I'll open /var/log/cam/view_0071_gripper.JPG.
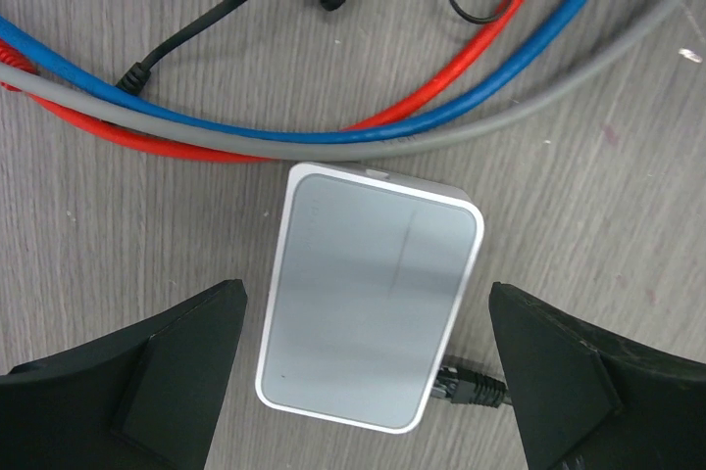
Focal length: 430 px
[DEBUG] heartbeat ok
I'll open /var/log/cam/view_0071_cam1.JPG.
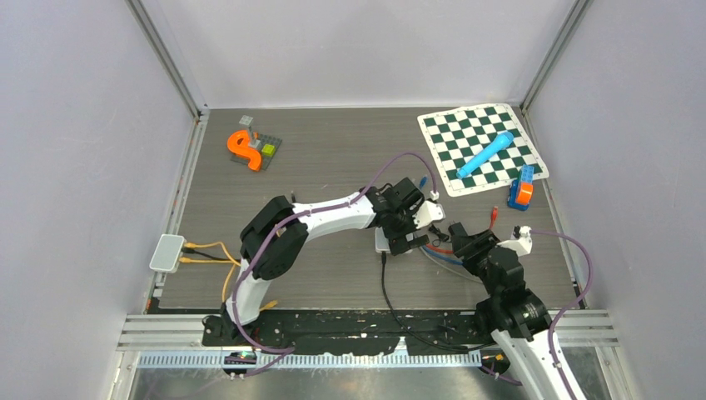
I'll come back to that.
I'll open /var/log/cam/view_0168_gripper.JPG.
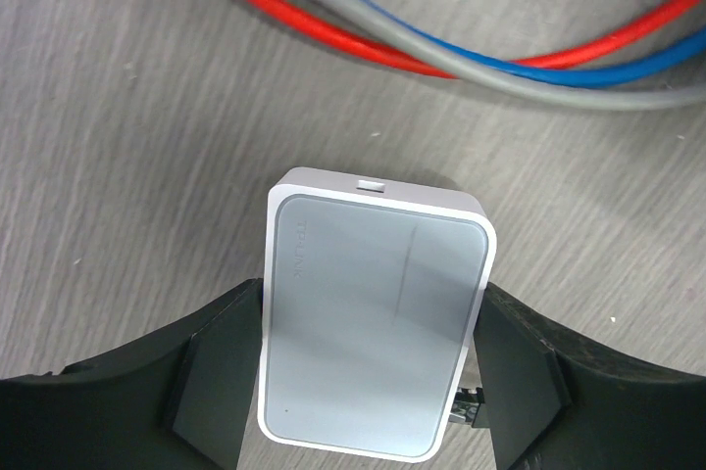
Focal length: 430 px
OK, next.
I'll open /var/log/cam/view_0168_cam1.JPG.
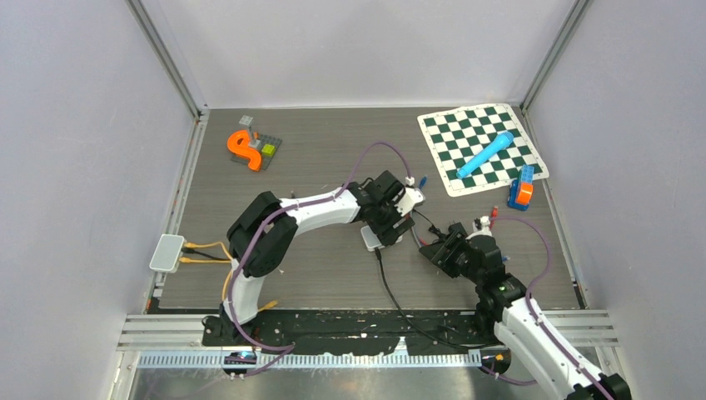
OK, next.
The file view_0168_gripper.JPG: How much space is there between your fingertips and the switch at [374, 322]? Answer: 1.5 centimeters.
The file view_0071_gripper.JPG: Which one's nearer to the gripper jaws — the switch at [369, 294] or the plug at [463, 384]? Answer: The switch.
